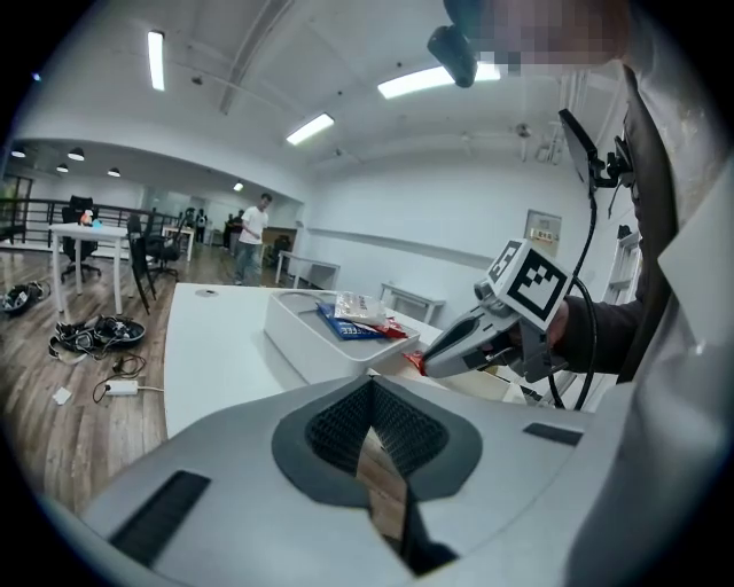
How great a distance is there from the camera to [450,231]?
2.24 m

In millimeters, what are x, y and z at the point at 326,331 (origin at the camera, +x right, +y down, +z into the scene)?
(-60, 58, 234)

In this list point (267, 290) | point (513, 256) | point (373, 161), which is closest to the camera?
point (513, 256)

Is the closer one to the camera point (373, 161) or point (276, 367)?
point (276, 367)

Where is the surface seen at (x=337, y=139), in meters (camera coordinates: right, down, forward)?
(-0.630, -2.987, 2.752)

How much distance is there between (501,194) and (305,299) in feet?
8.88

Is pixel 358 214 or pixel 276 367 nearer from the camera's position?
pixel 276 367

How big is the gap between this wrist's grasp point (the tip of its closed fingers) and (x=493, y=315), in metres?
0.15

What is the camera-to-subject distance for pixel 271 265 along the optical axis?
4884mm

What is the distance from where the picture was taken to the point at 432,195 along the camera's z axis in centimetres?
237.6

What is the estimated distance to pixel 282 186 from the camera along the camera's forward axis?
11.617 feet

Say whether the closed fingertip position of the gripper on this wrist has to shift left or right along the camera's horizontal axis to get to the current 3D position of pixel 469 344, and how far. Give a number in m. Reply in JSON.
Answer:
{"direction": "right", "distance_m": 0.103}

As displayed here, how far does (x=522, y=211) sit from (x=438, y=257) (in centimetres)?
129.9

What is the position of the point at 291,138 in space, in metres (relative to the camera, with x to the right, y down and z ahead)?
(-1.351, -2.654, 2.285)

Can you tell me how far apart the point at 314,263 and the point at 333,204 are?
5.117 feet

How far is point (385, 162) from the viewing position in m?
2.87

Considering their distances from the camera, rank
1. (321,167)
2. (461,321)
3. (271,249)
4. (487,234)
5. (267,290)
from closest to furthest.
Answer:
(461,321) < (267,290) < (487,234) < (321,167) < (271,249)

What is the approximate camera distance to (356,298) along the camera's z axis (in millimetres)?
315

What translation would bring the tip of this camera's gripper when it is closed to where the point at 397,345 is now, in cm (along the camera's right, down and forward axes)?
(3.2, 2.6, 13.1)

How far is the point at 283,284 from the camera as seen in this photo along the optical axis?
358.2cm

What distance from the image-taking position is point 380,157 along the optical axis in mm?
2935

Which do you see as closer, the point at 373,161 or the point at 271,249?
the point at 373,161

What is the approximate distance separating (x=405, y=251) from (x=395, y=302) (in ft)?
2.75

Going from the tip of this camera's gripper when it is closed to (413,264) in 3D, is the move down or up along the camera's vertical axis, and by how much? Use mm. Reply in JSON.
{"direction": "up", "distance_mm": 466}

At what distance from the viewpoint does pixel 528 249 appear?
0.13 meters

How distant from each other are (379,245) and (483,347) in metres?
3.01

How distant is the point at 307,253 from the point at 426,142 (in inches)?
141.69
